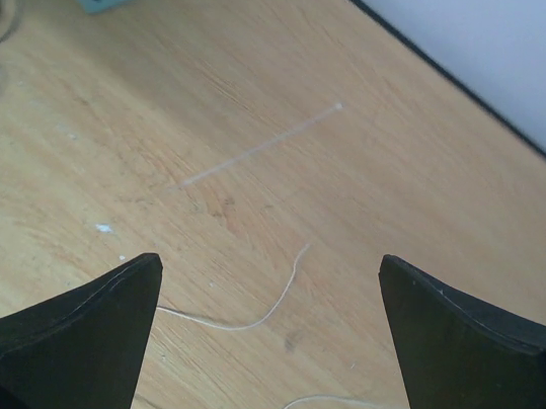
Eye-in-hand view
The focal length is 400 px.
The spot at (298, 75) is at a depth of 0.508 m.
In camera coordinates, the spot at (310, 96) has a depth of 0.503 m.
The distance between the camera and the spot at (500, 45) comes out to 0.523 m.
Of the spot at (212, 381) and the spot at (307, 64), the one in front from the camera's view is the spot at (212, 381).
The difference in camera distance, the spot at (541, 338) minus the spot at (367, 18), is -0.494 m.
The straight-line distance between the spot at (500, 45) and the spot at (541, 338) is 0.576 m.
